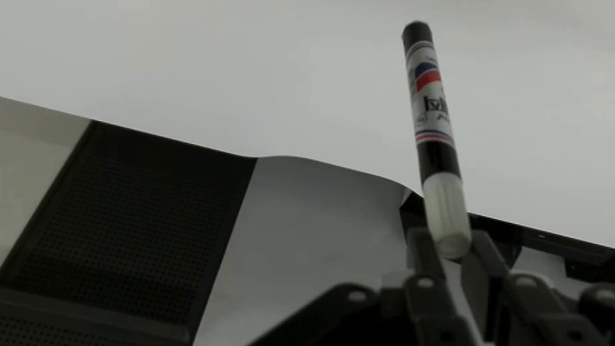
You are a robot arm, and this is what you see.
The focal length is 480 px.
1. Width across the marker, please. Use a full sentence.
Measured across, the marker comes to 0.014 meters.
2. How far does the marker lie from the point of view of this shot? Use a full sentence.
Along the camera's viewing axis, the marker is 0.195 meters out.
